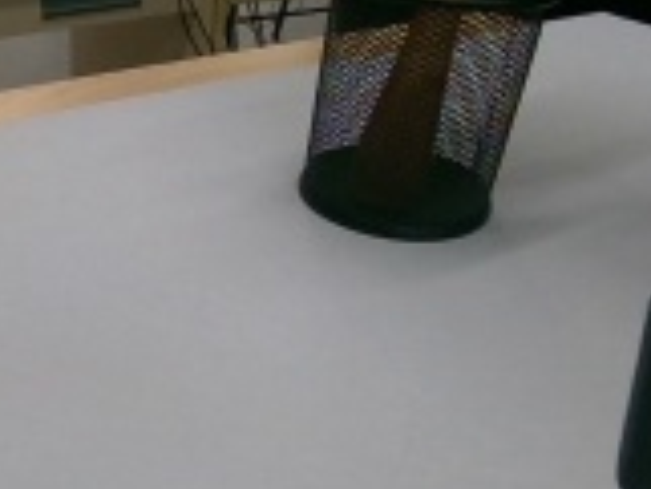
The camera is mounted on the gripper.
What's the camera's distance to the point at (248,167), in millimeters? That's 423 millimeters.
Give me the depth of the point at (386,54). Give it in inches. 13.8 inches.
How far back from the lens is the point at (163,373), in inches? Looks like 10.8 inches.
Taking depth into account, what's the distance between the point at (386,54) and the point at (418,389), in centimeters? About 13.3 centimeters, straight-line.
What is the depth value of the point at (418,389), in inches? It's about 11.4 inches away.
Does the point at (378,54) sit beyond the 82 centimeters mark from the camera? No
